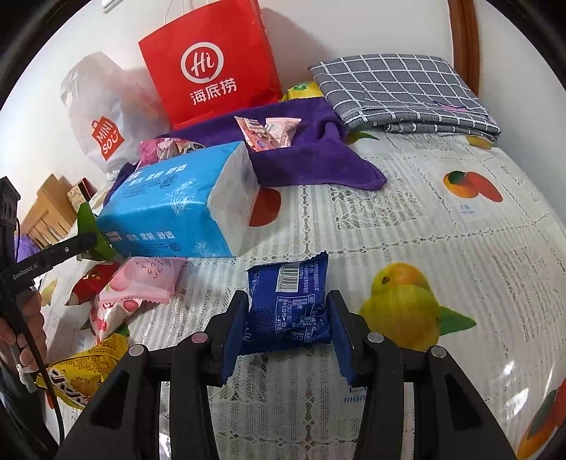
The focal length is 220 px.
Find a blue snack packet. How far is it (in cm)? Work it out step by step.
Position in the image: (287, 315)
Edges: (251, 304), (323, 301)
Apparent size = sqrt((323 - 251)**2 + (304 - 301)**2) = 72 px
Physical size ~ 3.7 cm
Distance = focal length * physical size / apparent size = 220 * 3.7 / 72 = 11.3 cm
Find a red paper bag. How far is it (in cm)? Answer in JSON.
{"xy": [211, 64], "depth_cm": 27.3}
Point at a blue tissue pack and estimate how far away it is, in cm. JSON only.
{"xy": [189, 205], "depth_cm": 12.9}
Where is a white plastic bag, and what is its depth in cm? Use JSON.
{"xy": [116, 125], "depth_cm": 30.7}
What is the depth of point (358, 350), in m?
0.068
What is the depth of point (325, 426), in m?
0.078
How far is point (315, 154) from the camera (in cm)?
18.4
